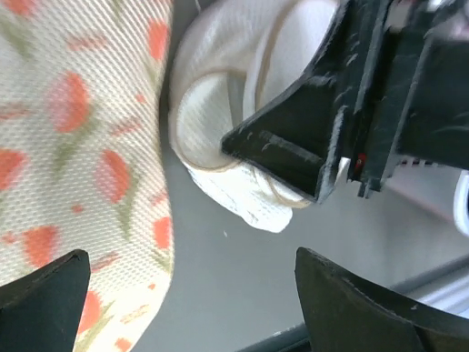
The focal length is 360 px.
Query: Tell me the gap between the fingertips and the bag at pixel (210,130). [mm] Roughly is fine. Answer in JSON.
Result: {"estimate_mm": 115}
